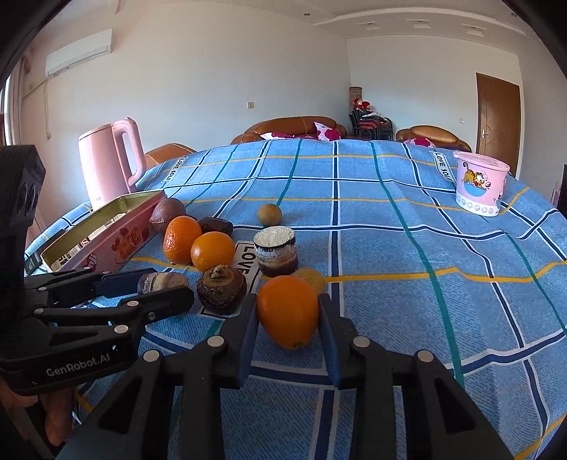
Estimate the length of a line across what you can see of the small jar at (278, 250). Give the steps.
Actual span ≈ 3.1 cm
Endpoints: (256, 254), (295, 248)
Apparent span = √((295 − 256)² + (254 − 248)²) = 39 px
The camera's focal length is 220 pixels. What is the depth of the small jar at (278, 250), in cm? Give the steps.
Distance = focal length × actual span / apparent span = 220 × 3.1 / 39 = 17.5 cm
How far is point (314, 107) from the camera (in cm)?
311.4
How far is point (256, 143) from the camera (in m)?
0.467
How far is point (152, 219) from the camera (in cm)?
22.6
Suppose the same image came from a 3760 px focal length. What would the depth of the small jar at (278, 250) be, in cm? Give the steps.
Distance = focal length × actual span / apparent span = 3760 × 3.1 / 39 = 298.9 cm
